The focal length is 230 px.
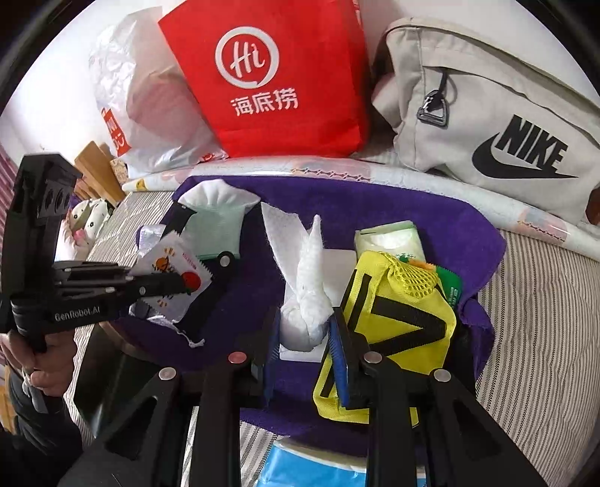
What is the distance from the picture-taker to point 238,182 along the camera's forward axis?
24.9 cm

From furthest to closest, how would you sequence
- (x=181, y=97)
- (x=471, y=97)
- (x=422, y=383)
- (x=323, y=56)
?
(x=181, y=97) > (x=323, y=56) > (x=471, y=97) > (x=422, y=383)

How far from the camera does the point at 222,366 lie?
71 millimetres

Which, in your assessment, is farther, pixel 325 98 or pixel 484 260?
pixel 325 98

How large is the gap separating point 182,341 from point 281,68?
11.79 inches

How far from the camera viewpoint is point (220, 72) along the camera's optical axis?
8.12 inches

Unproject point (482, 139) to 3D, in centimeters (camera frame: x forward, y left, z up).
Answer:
(15.0, -16.8, 10.9)

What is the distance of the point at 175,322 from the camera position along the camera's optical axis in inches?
7.49

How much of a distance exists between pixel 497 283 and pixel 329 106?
9.96 inches

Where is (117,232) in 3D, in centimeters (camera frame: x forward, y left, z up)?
(34.2, 36.9, 4.4)

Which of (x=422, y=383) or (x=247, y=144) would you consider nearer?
(x=422, y=383)

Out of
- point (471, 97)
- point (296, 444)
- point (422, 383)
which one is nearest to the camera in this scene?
point (422, 383)

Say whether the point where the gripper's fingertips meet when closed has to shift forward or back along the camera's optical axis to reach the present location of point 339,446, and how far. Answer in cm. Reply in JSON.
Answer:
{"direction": "back", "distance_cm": 3.5}

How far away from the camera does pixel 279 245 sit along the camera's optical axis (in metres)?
0.143

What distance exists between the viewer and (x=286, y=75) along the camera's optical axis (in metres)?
0.196

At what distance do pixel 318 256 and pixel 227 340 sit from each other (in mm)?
116

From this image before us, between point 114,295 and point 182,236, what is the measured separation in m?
0.111

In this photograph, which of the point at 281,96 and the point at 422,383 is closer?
the point at 422,383

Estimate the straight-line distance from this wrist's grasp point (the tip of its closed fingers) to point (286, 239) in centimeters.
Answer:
5.0

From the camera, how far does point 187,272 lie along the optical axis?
181 mm

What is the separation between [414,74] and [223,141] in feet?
0.954

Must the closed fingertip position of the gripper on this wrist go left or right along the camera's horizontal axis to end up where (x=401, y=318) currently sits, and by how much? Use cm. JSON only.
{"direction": "right", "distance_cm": 5.5}

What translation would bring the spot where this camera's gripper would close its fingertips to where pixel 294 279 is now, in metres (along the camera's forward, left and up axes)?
(0.003, 0.007, 0.022)

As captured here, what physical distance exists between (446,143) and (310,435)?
26.4 centimetres

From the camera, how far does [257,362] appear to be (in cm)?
7.5

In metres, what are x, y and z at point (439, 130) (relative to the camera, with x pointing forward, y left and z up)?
(0.173, -0.131, 0.121)

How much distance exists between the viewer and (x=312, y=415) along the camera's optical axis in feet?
0.436
